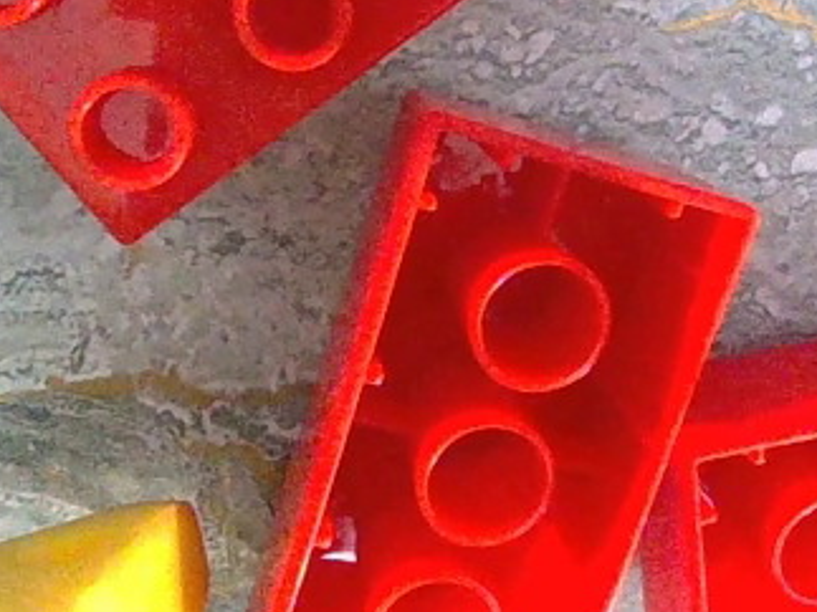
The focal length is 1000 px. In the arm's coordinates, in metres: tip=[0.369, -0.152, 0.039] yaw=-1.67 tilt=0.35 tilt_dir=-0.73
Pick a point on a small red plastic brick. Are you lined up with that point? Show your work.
Small red plastic brick: at (540, 289)
Going straight down, the gripper lands at: (520, 546)
Offset right in the image ≈ 0.004 m
Offset up in the image ≈ 0.023 m
Image right, in the arm's axes = (cos(yaw), sin(yaw)) = (cos(-1.67), sin(-1.67)) = (-0.099, -0.995)
Image up, in the arm's axes = (-sin(yaw), cos(yaw)) = (0.995, -0.099)
Move = offset right · image right + offset up · image up = 0.004 · (-0.099, -0.995) + 0.023 · (0.995, -0.099) = (0.022, -0.006) m
Goal = tip + move = (0.369, -0.152) + (0.022, -0.006) = (0.391, -0.158) m
Length of the move = √(0.022² + (-0.006)²) = 0.023 m
Lined up (within 0.02 m)? 0.023 ≥ 0.02, so no
